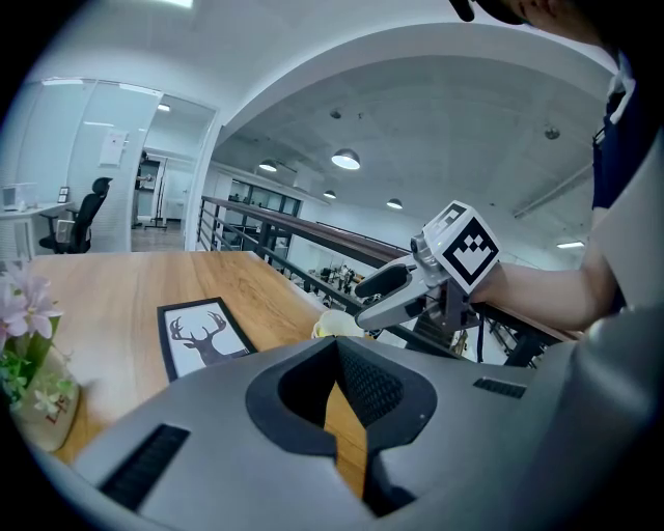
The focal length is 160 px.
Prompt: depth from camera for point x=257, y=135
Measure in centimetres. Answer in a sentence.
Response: The camera is separated from point x=257, y=135 by 369.5cm.

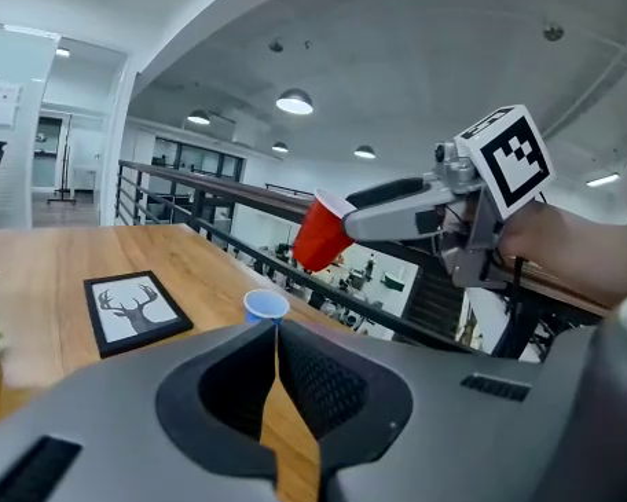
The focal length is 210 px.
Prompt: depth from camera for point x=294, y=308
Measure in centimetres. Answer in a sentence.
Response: The camera is separated from point x=294, y=308 by 48.1cm.

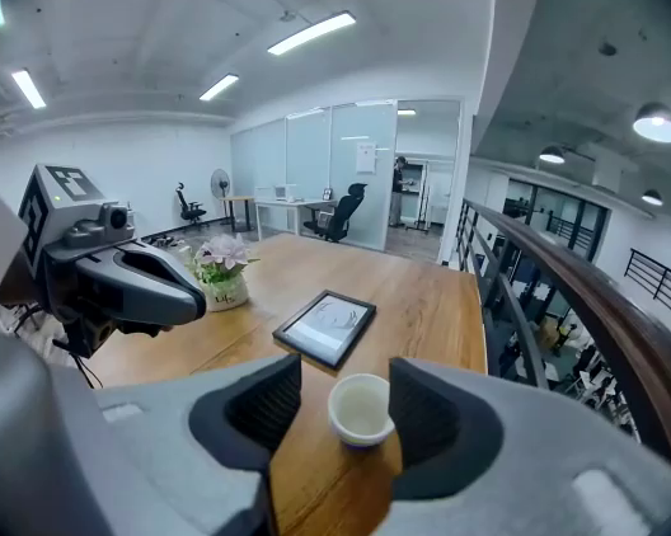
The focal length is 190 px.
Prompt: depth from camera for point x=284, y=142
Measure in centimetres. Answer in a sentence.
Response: The camera is separated from point x=284, y=142 by 357.8cm.

